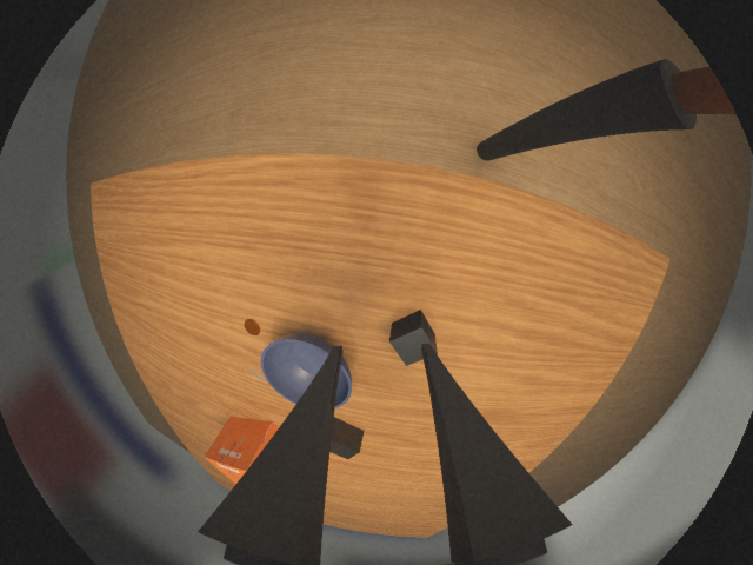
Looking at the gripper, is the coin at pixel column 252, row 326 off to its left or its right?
Should be left.

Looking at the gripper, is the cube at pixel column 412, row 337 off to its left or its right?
Should be right.

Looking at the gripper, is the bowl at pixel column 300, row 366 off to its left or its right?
Should be left.

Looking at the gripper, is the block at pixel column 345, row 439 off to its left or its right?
Should be left.

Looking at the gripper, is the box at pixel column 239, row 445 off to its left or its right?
Should be left.

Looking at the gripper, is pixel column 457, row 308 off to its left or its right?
Should be right.

